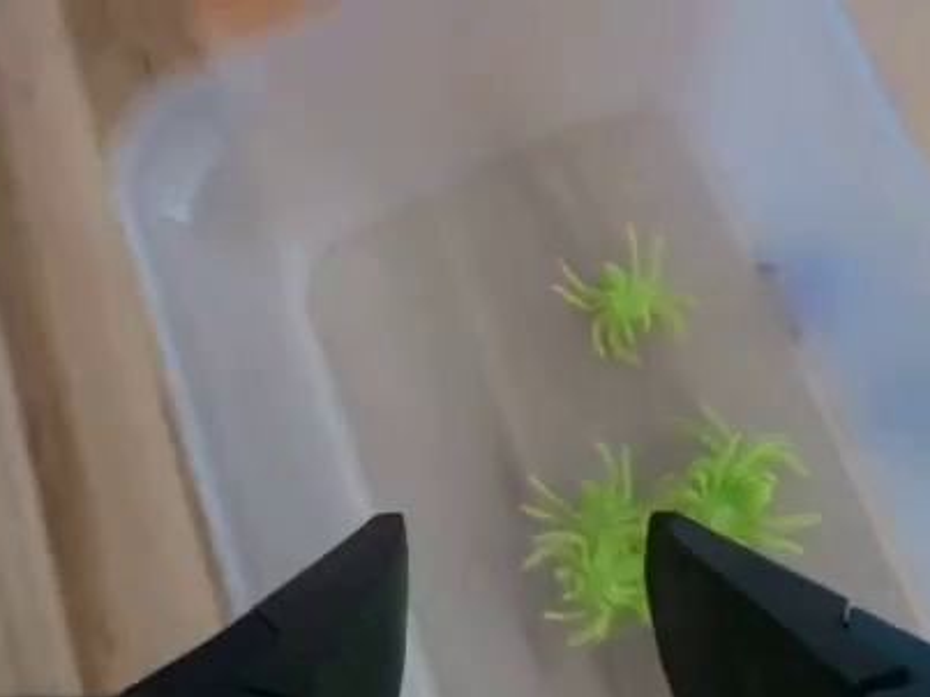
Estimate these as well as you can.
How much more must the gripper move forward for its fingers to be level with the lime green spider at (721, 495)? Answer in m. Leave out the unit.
0.058
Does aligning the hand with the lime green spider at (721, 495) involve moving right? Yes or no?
yes
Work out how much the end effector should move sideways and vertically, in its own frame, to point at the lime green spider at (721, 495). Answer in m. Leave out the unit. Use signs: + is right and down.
(0.048, 0.021)
